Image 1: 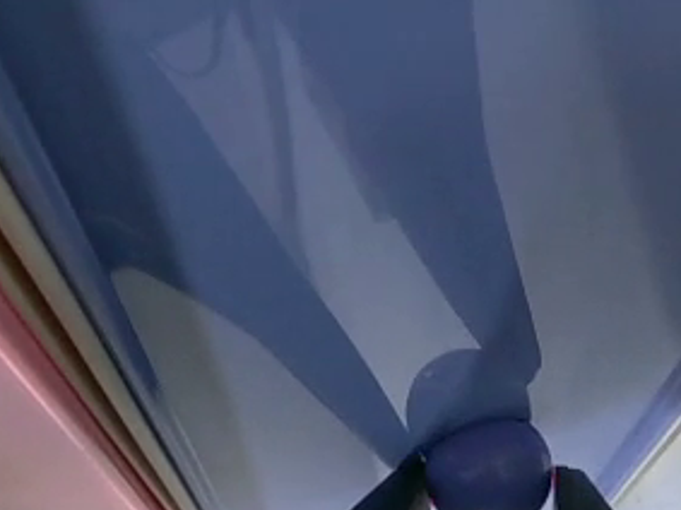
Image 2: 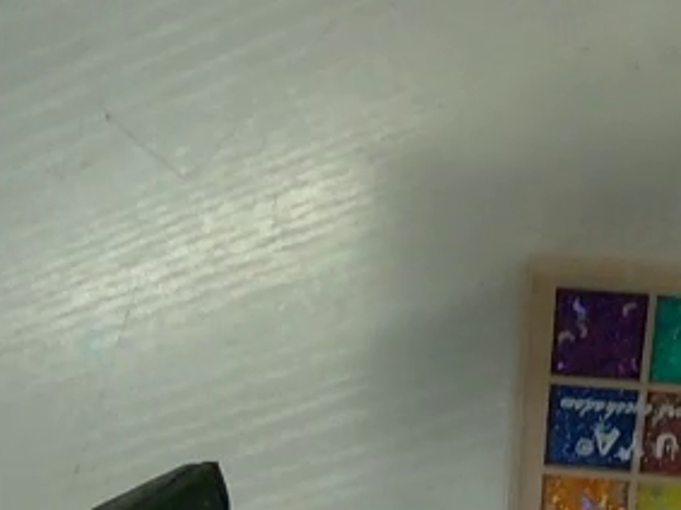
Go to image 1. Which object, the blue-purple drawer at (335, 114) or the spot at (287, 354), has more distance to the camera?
the spot at (287, 354)

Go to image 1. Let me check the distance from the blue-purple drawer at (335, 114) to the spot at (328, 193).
roughly 9 millimetres

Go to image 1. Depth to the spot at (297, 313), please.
roughly 97 millimetres

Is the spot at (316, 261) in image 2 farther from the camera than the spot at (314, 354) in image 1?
yep

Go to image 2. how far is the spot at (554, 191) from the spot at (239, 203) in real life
roughly 63 millimetres

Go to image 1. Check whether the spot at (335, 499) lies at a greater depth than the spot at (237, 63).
yep

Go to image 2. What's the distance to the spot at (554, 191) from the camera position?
roughly 182 millimetres

